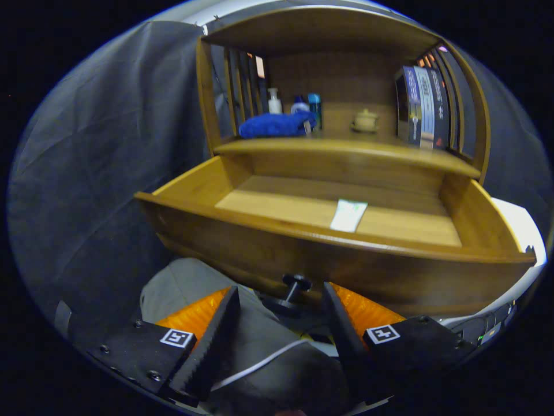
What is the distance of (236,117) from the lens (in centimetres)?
44.6

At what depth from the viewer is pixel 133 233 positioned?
640 millimetres

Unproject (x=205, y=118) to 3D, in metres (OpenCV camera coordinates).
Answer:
(-0.152, -0.222, 0.343)

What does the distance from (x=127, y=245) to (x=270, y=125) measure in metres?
0.77

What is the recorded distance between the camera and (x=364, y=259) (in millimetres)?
114

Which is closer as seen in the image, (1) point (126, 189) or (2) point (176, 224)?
(2) point (176, 224)

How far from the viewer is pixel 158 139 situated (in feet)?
2.33

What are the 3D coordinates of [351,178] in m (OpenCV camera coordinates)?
(0.173, -0.081, 0.412)

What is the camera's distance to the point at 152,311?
0.454 feet

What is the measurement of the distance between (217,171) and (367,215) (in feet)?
1.05

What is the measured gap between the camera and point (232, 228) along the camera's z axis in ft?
0.50

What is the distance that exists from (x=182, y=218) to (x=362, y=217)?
0.916ft

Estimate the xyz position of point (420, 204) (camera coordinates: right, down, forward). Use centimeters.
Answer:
(30.8, -1.2, 32.1)

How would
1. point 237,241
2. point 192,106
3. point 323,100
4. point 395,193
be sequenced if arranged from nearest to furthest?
1. point 237,241
2. point 395,193
3. point 323,100
4. point 192,106

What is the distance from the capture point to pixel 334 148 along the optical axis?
0.29 meters

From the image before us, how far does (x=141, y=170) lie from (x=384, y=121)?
98.7cm

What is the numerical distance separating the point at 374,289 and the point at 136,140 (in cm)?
95.0

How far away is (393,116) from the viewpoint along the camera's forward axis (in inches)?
18.73

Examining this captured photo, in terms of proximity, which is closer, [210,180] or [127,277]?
[210,180]

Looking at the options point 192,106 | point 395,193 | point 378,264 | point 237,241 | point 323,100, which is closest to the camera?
point 378,264

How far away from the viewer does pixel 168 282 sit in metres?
0.17

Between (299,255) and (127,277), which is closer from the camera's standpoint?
(299,255)

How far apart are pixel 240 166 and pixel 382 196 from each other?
342 mm
